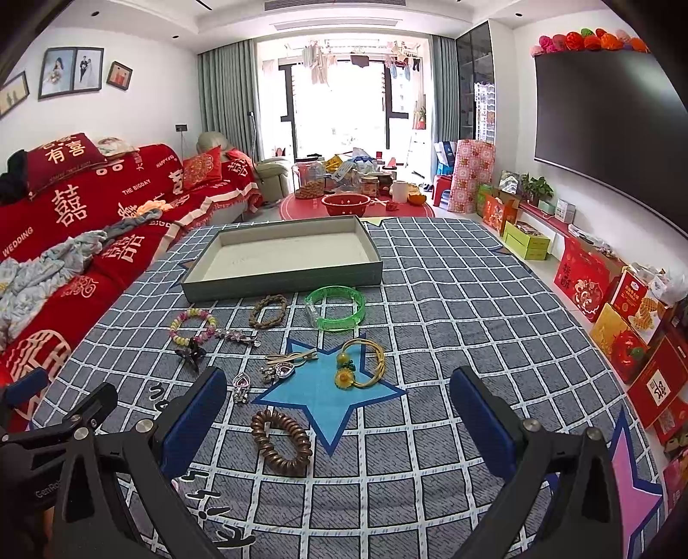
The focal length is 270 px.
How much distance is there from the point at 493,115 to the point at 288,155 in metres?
3.578

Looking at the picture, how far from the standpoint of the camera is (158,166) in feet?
5.400

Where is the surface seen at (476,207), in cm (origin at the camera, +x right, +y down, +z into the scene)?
(143.8, -89.1, 235.7)

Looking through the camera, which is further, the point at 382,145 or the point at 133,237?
the point at 382,145

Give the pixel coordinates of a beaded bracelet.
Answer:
(193, 326)

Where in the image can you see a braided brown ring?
(268, 311)

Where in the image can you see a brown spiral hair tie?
(281, 441)

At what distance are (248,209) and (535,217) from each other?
8.365 ft

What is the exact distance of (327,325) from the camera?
11.54 inches

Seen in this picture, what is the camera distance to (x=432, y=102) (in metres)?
2.584

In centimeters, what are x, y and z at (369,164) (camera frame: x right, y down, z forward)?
(18.6, -73.1, 136.4)

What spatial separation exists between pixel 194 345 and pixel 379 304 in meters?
0.231

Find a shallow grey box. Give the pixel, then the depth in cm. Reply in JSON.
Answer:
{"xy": [275, 281], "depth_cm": 34.8}

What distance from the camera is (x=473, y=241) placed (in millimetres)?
497

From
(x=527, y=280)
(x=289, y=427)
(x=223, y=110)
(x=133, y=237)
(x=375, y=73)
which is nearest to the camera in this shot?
(x=289, y=427)

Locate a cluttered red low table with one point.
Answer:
[408,211]

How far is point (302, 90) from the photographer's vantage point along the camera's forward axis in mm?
3631

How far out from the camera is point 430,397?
8.48 inches

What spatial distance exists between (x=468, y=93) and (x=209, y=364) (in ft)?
11.844

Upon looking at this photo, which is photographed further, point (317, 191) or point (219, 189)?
point (219, 189)

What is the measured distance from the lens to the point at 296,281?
35.3cm

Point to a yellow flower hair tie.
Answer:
(360, 363)

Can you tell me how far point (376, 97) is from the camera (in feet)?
12.160
